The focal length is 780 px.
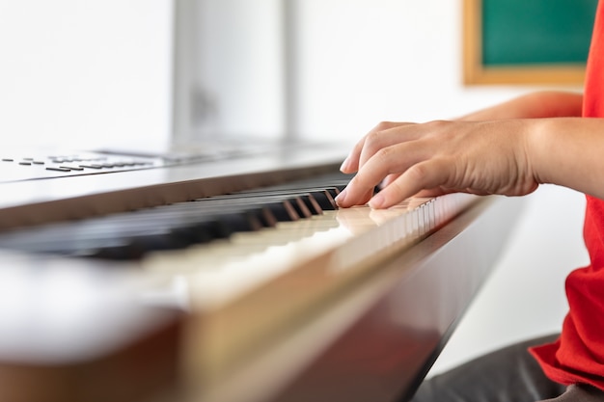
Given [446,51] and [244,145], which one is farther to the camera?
[446,51]

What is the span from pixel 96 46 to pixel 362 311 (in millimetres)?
1394

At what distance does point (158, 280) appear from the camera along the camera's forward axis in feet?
0.95

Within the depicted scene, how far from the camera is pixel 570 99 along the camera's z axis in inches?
40.7

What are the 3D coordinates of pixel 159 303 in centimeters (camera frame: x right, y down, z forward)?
(-5, 3, 26)

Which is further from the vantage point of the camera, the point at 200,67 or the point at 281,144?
the point at 200,67

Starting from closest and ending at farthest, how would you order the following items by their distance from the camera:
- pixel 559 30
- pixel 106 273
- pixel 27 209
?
1. pixel 106 273
2. pixel 27 209
3. pixel 559 30

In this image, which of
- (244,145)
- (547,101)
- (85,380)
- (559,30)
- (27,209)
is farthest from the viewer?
(559,30)

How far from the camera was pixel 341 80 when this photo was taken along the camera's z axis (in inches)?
90.7

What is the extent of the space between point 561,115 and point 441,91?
1.18m

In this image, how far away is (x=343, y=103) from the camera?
7.57 ft

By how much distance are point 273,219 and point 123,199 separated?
5.2 inches

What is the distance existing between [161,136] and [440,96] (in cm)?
80

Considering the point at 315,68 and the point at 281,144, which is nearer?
the point at 281,144

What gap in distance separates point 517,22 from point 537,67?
0.43 feet

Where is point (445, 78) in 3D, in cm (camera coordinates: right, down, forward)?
(40, -34, 217)

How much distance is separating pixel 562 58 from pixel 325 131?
0.70 metres

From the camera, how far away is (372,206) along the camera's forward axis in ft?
2.04

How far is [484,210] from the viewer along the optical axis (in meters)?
0.93

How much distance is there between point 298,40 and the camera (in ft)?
7.66

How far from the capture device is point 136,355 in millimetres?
236

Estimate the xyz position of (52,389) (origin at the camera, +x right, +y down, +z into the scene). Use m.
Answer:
(-0.07, 0.05, 0.22)

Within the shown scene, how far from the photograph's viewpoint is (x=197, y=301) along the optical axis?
0.26m
